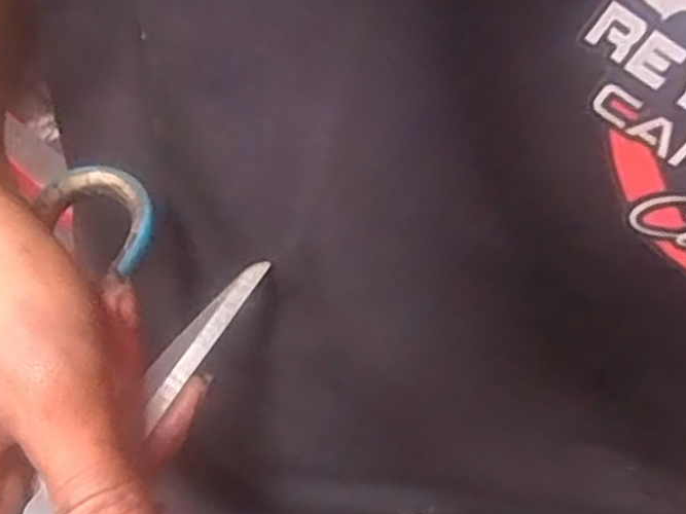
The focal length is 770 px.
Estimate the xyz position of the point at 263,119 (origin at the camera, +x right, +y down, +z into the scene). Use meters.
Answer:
(-0.024, -0.037, 0.228)

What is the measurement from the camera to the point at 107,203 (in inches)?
10.00

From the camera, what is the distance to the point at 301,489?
0.278m

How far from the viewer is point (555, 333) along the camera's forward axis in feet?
0.750

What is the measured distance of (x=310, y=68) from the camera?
221 millimetres

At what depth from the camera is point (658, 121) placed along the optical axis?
0.172 meters

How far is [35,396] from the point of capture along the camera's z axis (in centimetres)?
15.9

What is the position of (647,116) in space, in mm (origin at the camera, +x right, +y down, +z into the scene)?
(57, -25, 173)

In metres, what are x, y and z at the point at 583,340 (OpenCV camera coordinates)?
(0.064, 0.025, 0.227)

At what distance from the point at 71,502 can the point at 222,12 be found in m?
0.133

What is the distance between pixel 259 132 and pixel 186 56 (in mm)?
29

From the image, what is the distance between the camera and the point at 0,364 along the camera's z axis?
0.522ft

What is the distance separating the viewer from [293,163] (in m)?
0.232

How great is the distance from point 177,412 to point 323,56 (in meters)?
0.103

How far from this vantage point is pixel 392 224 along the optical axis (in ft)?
0.755

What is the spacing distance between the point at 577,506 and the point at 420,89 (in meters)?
0.147
